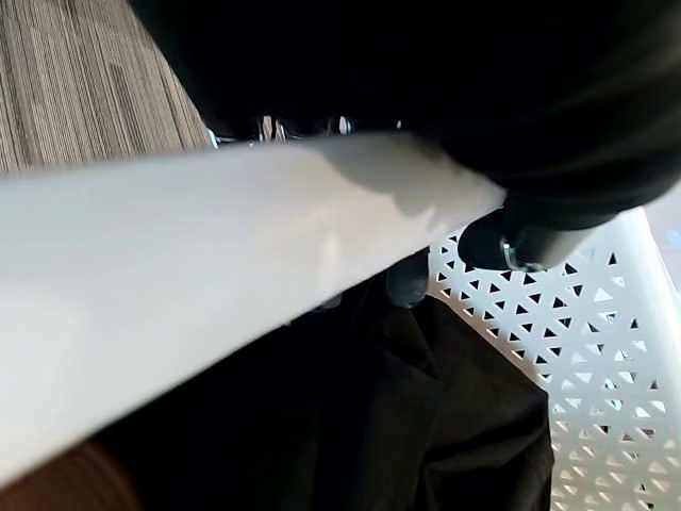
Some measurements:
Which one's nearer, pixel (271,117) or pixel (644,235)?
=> pixel (271,117)
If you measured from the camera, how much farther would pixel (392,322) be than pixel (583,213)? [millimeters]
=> 57 mm
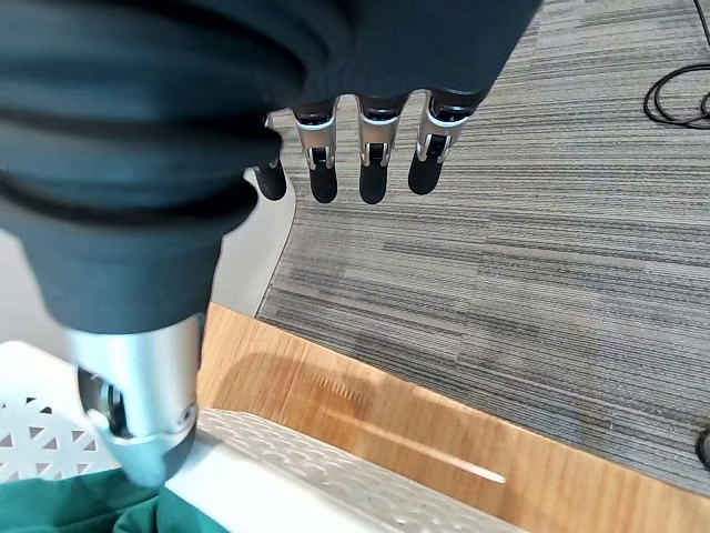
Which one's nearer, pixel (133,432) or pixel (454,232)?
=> pixel (133,432)
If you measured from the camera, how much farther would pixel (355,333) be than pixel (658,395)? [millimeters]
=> 252 mm
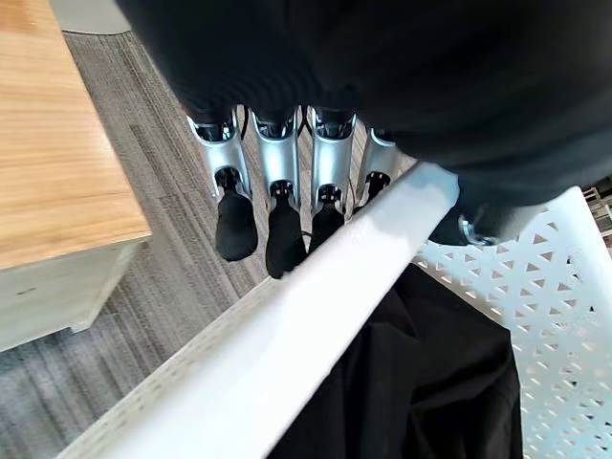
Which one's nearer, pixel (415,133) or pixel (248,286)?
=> pixel (415,133)
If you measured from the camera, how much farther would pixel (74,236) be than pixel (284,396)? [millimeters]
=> 191 mm
